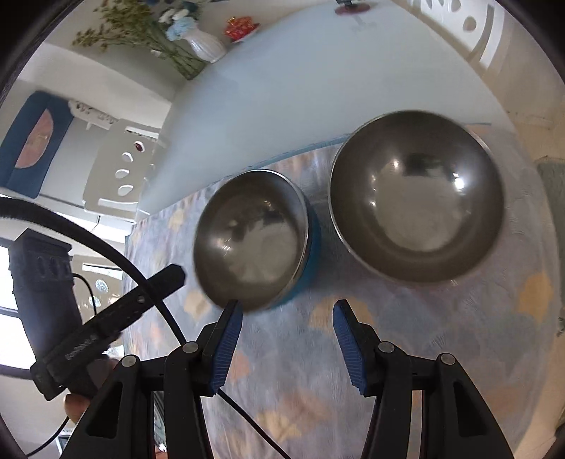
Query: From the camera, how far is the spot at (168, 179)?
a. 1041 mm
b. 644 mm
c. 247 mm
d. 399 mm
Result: d
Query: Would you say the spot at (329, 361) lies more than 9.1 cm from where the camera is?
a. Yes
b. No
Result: a
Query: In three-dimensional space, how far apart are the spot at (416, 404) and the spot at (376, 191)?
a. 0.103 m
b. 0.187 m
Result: b
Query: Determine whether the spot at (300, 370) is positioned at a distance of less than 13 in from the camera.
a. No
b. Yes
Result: b
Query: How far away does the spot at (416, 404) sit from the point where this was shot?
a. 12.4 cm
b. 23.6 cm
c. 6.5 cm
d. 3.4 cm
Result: a
